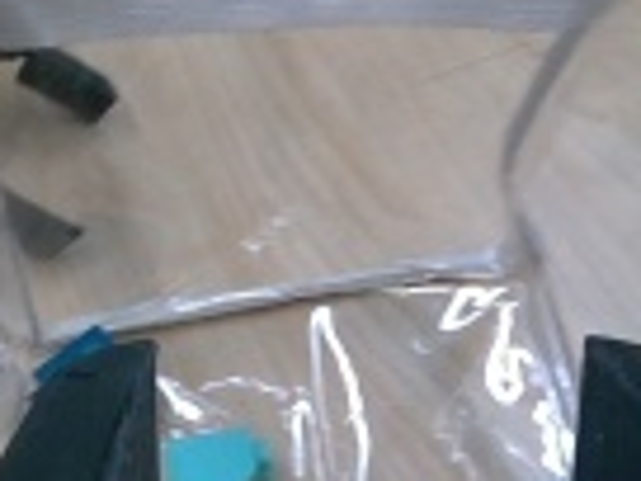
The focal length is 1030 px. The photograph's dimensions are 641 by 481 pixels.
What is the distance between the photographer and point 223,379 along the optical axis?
377 millimetres

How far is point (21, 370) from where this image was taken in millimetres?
369

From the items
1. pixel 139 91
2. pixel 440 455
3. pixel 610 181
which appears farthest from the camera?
pixel 139 91

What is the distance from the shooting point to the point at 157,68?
0.48 meters

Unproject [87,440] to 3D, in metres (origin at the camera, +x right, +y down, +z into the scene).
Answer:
(-0.019, 0.016, 0.081)

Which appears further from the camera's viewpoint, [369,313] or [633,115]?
[633,115]

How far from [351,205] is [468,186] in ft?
0.16

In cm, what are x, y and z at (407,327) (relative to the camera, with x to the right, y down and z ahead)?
(3.3, 3.4, 39.0)

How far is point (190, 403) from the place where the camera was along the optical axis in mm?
370

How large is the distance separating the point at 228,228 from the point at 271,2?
15.0cm

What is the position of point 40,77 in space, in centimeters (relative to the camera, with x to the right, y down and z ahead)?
(-12.0, -6.9, 44.1)

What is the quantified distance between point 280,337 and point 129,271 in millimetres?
69

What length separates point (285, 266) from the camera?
0.41m

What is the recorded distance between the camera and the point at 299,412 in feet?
1.21

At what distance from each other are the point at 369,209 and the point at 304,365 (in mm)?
79

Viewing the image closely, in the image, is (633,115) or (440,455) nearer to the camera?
(440,455)

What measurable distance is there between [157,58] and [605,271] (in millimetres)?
225

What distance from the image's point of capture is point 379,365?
1.248ft

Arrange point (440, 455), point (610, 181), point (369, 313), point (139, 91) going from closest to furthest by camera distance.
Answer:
point (440, 455)
point (369, 313)
point (610, 181)
point (139, 91)

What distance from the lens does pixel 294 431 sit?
363mm

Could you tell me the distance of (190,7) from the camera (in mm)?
283

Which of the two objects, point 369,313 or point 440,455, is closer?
point 440,455

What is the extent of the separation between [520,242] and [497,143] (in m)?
0.05
